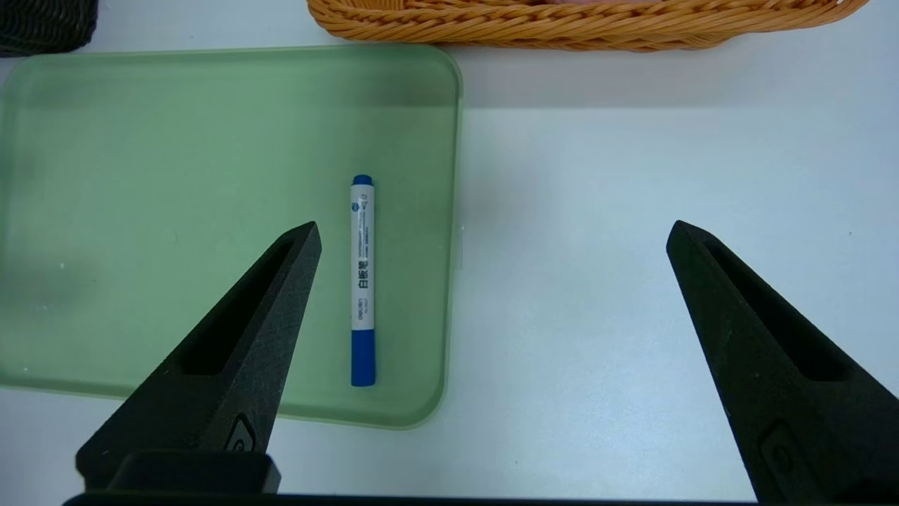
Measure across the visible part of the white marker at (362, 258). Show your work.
Physical size ≈ 14.4 cm
Opposite edges: (362, 175), (363, 386)
Size in the image = √((363 − 362)² + (386 − 175)²) = 211 px
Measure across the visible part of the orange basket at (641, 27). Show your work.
Physical size ≈ 25.5 cm
Opposite edges: (321, 26), (817, 26)
Size in the image = 817 − 321 = 496 px
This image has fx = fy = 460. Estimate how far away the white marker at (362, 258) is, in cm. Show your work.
Depth = focal length × physical size / size in the image = 460 × 14.4 / 211 = 31.4 cm
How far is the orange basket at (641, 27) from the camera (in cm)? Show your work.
Depth = focal length × physical size / size in the image = 460 × 25.5 / 496 = 23.6 cm
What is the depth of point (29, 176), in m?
0.375
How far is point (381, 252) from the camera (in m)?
0.327
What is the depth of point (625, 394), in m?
0.297
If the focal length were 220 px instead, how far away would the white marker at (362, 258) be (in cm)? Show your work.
Depth = focal length × physical size / size in the image = 220 × 14.4 / 211 = 15.0 cm
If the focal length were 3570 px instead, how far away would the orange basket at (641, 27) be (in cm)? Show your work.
Depth = focal length × physical size / size in the image = 3570 × 25.5 / 496 = 183.5 cm
